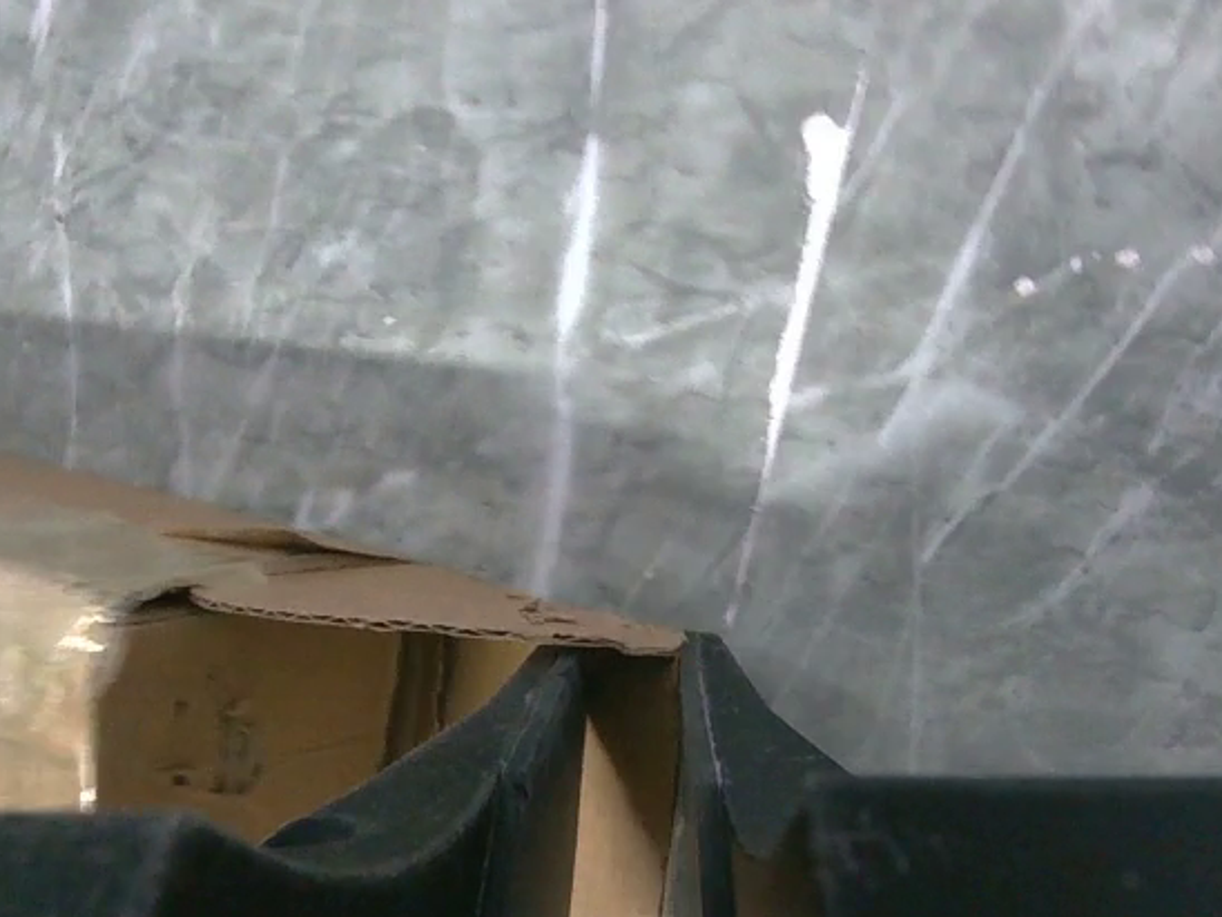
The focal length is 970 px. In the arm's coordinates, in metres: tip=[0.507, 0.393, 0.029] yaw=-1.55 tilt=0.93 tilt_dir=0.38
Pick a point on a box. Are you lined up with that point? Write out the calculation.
Box: at (25, 636)
Spot straight below the gripper: (640, 652)
Offset right in the picture ≈ -0.057 m
Offset up in the picture ≈ 0.005 m
Picture right, in the arm's axes = (cos(yaw), sin(yaw)) = (cos(-1.55), sin(-1.55)) = (0.021, -1.000)
Picture up, in the arm's axes = (-sin(yaw), cos(yaw)) = (1.000, 0.021)
Move = offset right · picture right + offset up · picture up = -0.057 · (0.021, -1.000) + 0.005 · (1.000, 0.021) = (0.004, 0.057) m
New position = tip + move = (0.507, 0.393) + (0.004, 0.057) = (0.511, 0.450) m
Distance to move = √(0.004² + 0.057²) = 0.057 m
Lined up (within 0.02 m)? 0.057 ≥ 0.02, so no
